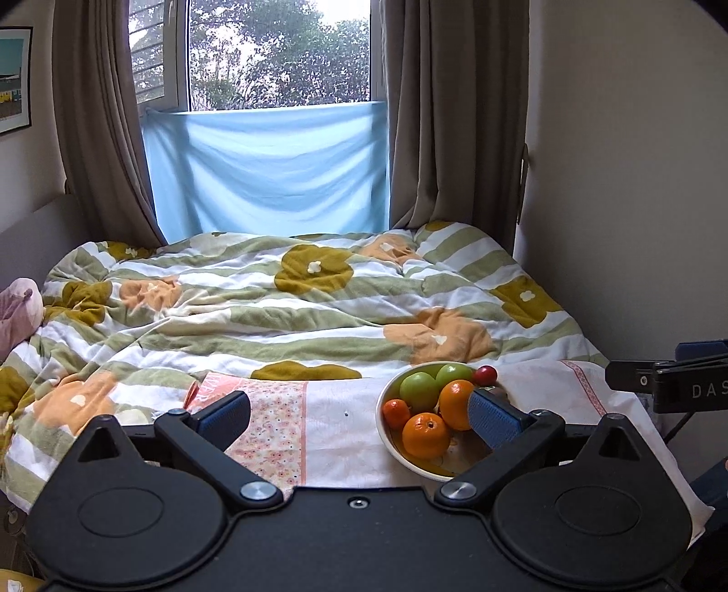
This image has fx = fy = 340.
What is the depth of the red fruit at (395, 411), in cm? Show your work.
Actual size ≈ 3.9 cm
Endpoints: (392, 399), (401, 429)
Apparent size = √((401 - 392)² + (429 - 399)²) = 31 px
Depth = focal length · actual size / apparent size = 340 · 3.9 / 31 = 42.8 cm
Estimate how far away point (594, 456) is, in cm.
6.4
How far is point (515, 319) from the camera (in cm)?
92.2
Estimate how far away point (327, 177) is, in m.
1.495
